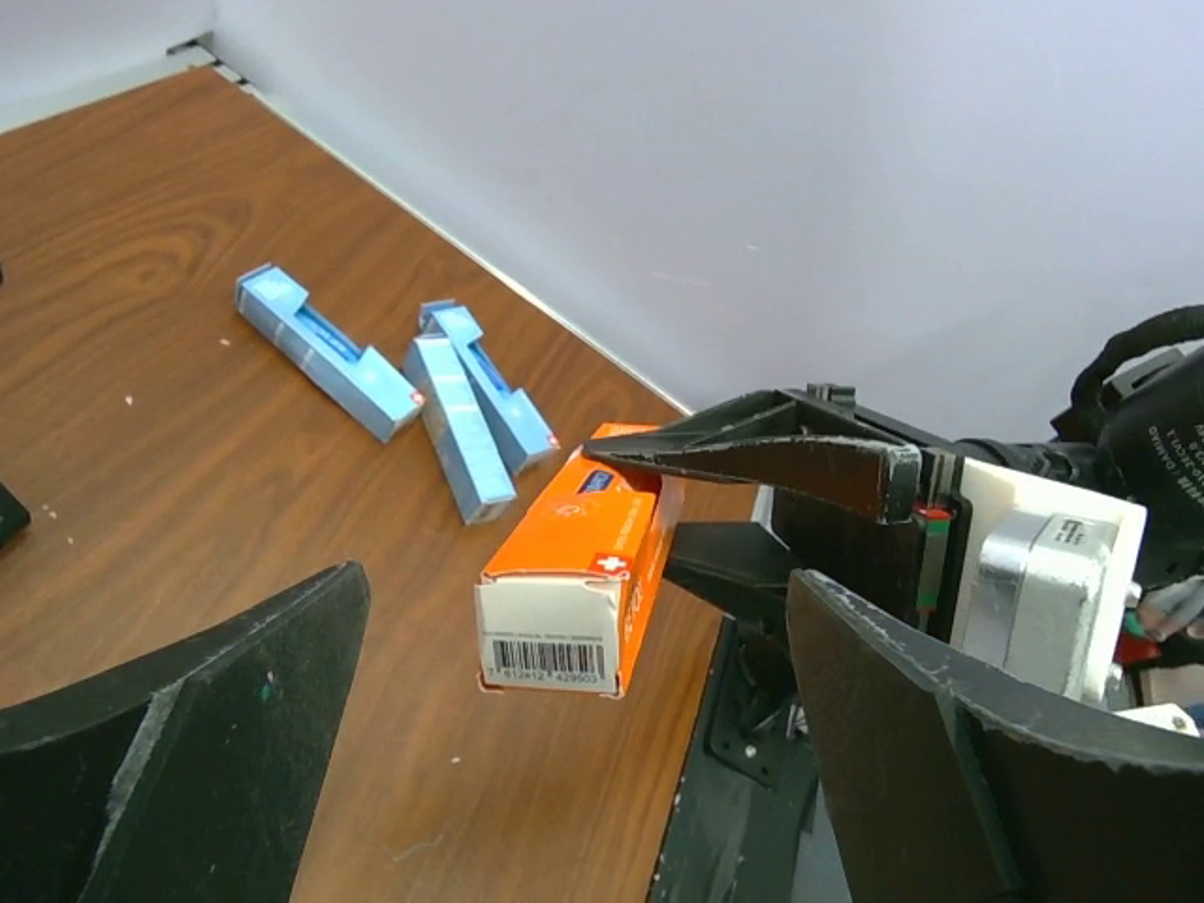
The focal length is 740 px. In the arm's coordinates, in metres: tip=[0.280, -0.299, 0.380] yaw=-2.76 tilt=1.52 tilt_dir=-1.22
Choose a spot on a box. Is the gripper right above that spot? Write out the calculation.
Box: at (565, 574)
Where the gripper would land: (500, 650)
Error right in the image ~ 0.007 m
Error up in the image ~ 0.013 m
Image right, in the arm's axes = (cos(yaw), sin(yaw)) = (cos(-2.76), sin(-2.76)) = (-0.928, -0.372)
Image up, in the arm's axes = (-sin(yaw), cos(yaw)) = (0.372, -0.928)
Move = error right * image right + error up * image up = 0.007 * (-0.928, -0.372) + 0.013 * (0.372, -0.928) = (-0.002, -0.015) m
Target = tip + move = (0.280, -0.299) + (-0.002, -0.015) = (0.278, -0.314) m
Distance to move = sqrt((-0.002)**2 + (-0.015)**2) = 0.015 m
Lined up (within 0.02 m)? 0.015 < 0.02, so yes
